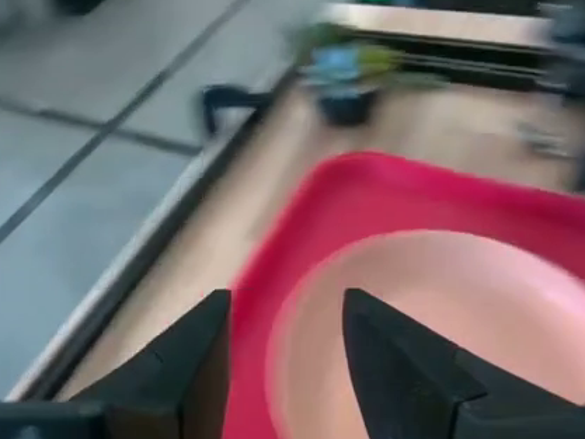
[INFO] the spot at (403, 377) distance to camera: 8 centimetres.
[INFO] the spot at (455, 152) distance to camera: 53 centimetres.
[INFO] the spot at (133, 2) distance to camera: 313 centimetres.
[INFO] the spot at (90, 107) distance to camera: 231 centimetres.
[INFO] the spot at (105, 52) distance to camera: 270 centimetres.
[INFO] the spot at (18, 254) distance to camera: 166 centimetres.
